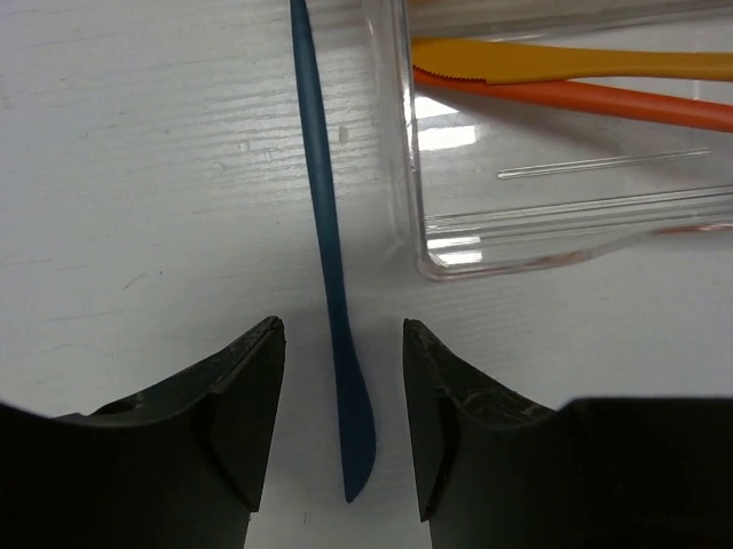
### What is the depth value of the spot at pixel <433, 58>? Tell me briefly.
The spot at pixel <433, 58> sits about 0.14m away.

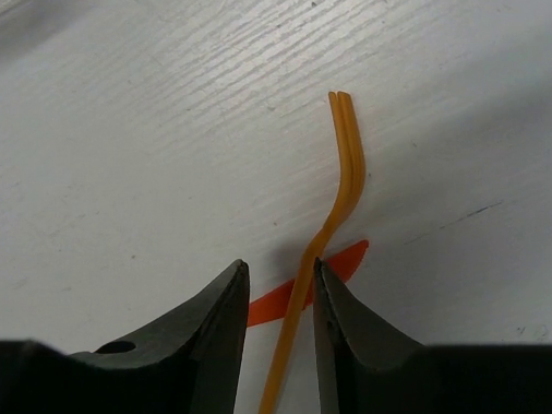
### What is the depth value of the spot at pixel <180, 264>? Tell me briefly.
The spot at pixel <180, 264> sits about 0.18m away.

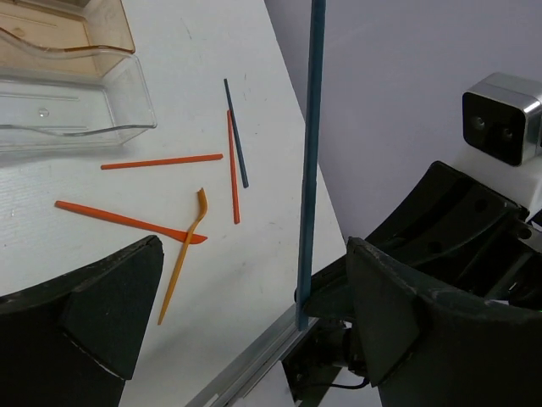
### What is the depth value of the spot at pixel <357, 30>? Tell me briefly.
The spot at pixel <357, 30> sits about 0.70m away.

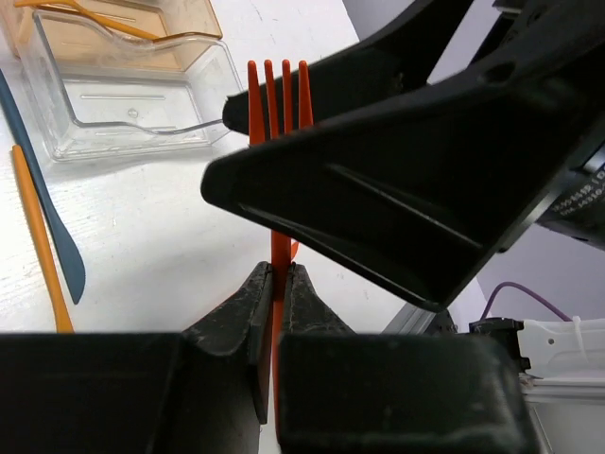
### What is the depth value of the spot at pixel <337, 82>? Tell me briefly.
The spot at pixel <337, 82> sits about 0.16m away.

